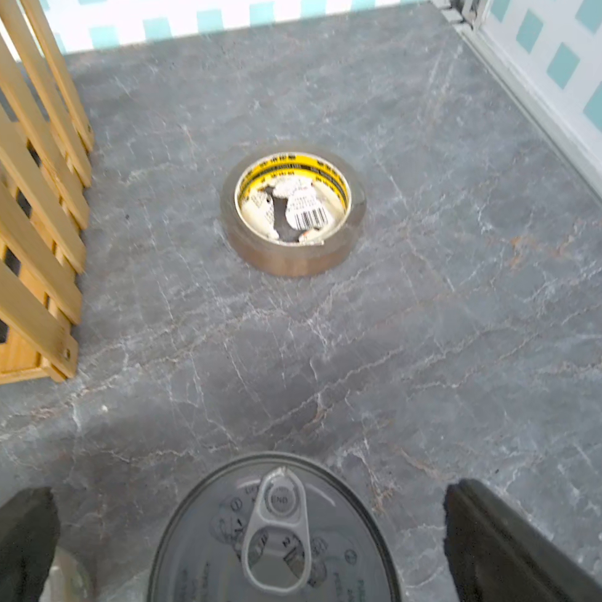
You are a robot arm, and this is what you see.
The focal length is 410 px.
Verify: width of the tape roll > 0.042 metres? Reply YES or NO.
YES.
